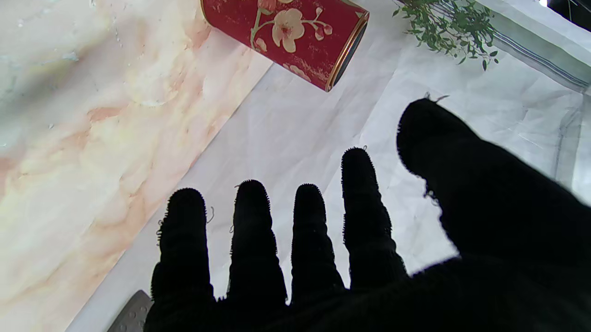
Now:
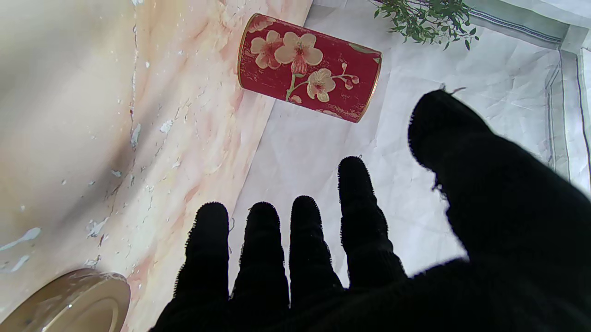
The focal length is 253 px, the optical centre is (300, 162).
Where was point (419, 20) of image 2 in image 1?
[439, 29]
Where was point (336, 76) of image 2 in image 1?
[307, 20]
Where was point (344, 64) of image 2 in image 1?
[319, 9]
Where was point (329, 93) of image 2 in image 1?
[296, 41]
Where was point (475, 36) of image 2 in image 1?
[495, 58]
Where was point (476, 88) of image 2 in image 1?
[484, 110]
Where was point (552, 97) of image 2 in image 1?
[565, 139]
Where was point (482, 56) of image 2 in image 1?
[498, 80]
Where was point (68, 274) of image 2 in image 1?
out of view
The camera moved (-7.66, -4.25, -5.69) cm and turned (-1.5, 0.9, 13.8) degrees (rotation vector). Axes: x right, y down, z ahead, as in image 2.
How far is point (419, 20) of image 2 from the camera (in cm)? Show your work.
Match in image 1: (439, 29)
Lens distortion: small
With the camera's turn undone = (439, 29) rotated by (1.5, -0.9, -13.8) degrees = (399, -8)
Disparity in y = -8 - 20 = -28 px
Pixels from centre = -8 - 162 = -170 px
Depth = (focal length × move down - pixels from centre × move ahead) / disparity = (253 × (-4.25) - (-170) × (-5.69)) / (-28) = (-1075.25 - 967.3) / (-28) = -2042.55 / (-28) = 72.9 cm
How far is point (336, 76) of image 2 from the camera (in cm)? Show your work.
Match in image 1: (307, 20)
Lens distortion: small
With the camera's turn undone = (307, 20) rotated by (1.5, -0.9, -13.8) degrees = (268, 14)
Disparity in x = 268 - 336 = -68 px
Pixels from centre = 268 - 300 = -32 px
Depth = (focal length × move right - pixels from centre × move ahead) / disparity = (253 × (-7.66) - (-32) × (-5.69)) / (-68) = (-1937.98 - 182.08) / (-68) = -2120.06 / (-68) = 31.2 cm
